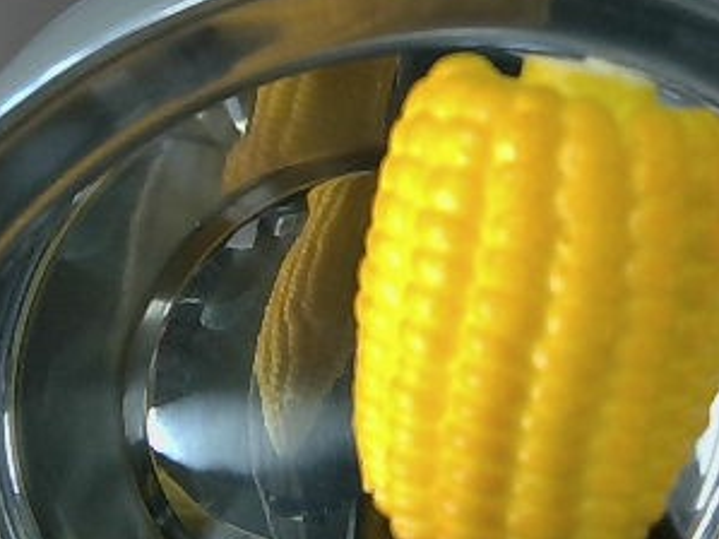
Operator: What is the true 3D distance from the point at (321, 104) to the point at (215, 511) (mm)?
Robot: Roughly 119 millimetres
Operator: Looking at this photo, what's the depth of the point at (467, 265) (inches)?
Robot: Roughly 5.0 inches
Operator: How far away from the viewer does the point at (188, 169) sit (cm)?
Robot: Roughly 25.2 centimetres
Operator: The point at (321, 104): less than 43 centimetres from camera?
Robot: Yes
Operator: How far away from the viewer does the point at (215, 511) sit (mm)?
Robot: Roughly 294 millimetres
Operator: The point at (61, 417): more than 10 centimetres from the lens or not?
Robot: Yes
